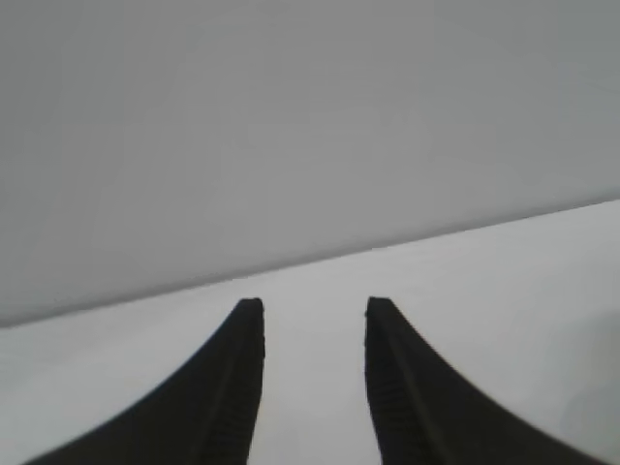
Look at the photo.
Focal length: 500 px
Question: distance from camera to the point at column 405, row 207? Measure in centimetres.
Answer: about 55.6 cm

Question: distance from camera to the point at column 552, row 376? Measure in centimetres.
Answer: about 37.2 cm

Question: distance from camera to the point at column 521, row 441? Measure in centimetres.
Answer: about 6.7 cm

